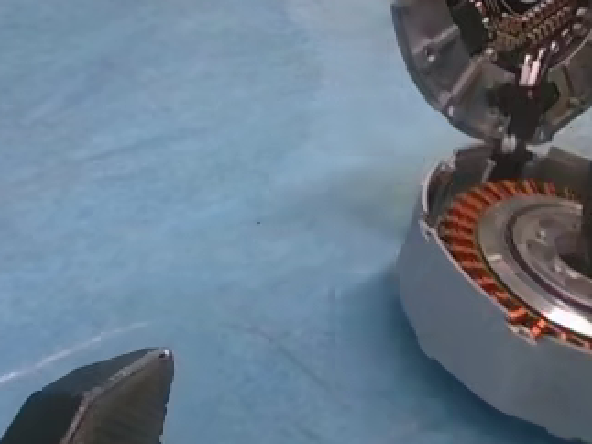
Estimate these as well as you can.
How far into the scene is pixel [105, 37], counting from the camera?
Its depth is about 0.307m.
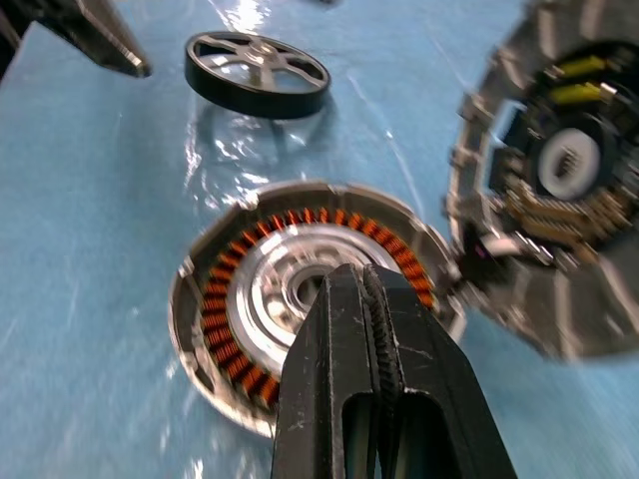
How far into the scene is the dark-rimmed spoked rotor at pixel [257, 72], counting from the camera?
Its depth is about 0.215m.
